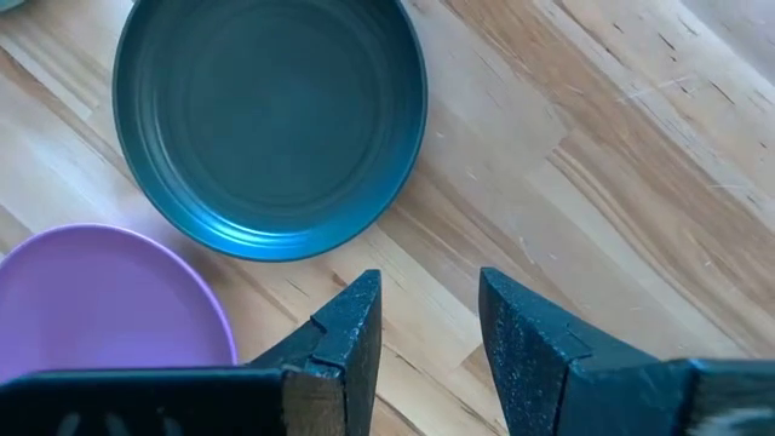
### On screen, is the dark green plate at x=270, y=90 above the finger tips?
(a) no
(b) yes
b

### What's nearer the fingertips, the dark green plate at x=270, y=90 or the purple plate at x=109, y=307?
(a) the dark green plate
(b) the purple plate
a

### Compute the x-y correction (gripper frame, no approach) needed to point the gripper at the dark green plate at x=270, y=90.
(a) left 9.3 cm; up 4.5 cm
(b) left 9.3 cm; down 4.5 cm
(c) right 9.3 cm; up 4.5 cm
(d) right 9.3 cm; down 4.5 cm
a

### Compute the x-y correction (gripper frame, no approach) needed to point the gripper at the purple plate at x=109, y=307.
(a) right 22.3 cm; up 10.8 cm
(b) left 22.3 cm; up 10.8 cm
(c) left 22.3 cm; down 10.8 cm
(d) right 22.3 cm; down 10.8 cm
c

